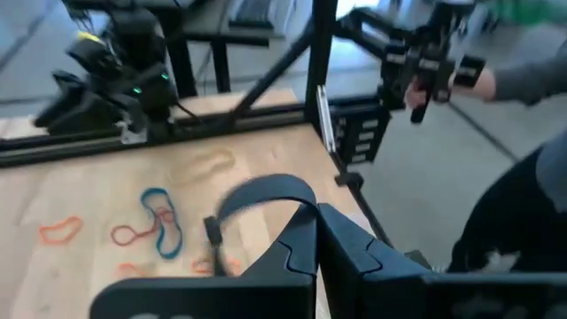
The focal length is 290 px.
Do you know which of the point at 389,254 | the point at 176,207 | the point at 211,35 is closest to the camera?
the point at 389,254

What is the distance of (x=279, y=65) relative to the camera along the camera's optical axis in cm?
61.5

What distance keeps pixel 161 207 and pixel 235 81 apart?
1.850 m

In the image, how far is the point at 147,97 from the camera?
519mm

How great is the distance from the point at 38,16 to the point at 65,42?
0.754 m

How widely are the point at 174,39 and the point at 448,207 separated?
1567 mm

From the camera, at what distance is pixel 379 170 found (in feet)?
5.774

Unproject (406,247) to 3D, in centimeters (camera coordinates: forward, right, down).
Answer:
(139.8, 58.9, 41.7)

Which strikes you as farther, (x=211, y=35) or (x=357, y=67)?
(x=357, y=67)

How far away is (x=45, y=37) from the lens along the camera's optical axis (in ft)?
8.785

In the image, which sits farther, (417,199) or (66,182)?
(417,199)

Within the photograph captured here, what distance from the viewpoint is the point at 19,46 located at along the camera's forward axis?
2.529 meters

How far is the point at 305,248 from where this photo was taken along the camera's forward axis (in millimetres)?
70

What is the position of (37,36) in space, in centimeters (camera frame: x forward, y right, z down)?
(268.2, -234.2, -118.5)

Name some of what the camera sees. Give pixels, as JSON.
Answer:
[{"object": "black rubber band", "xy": [257, 191]}]

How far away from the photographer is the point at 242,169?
60.3cm

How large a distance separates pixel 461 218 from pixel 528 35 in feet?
8.913

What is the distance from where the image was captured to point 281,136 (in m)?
0.689
